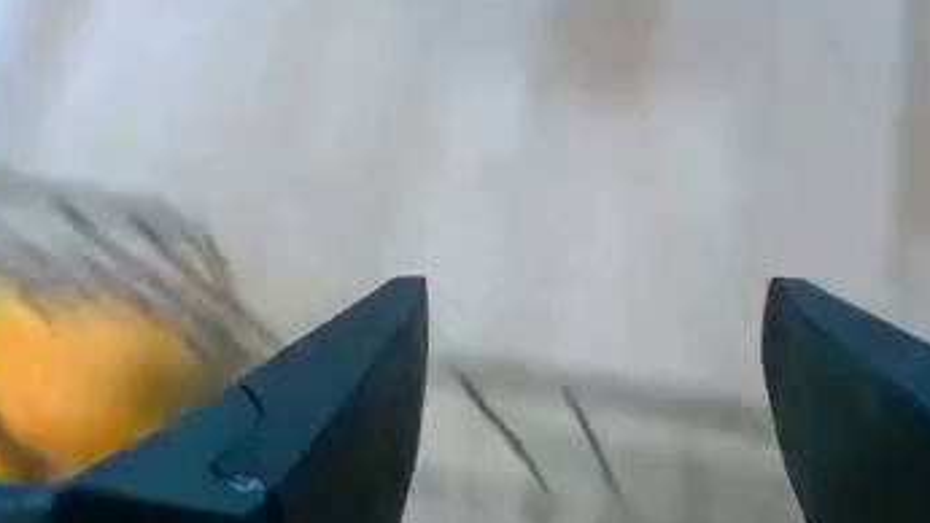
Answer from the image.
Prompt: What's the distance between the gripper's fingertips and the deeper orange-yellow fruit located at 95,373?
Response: 24.0 cm

